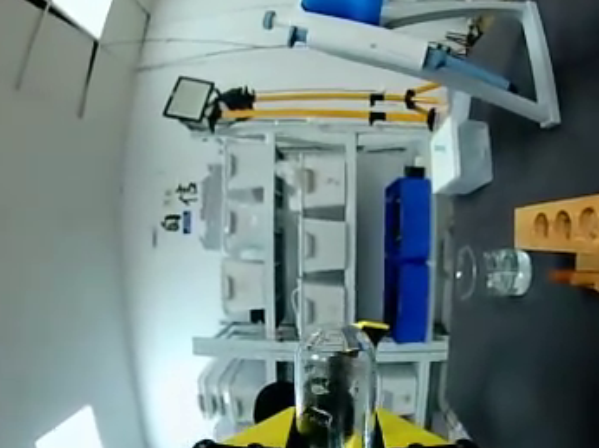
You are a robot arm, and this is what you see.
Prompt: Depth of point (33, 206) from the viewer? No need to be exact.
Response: 1.7 m

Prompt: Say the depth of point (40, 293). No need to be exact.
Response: 1.7 m

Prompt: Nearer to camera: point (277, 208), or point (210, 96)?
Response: point (210, 96)

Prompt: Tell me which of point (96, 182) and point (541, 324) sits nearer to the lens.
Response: point (541, 324)

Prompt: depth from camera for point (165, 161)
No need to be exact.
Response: 2.6 m

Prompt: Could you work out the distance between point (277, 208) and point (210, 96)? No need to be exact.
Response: 0.8 m

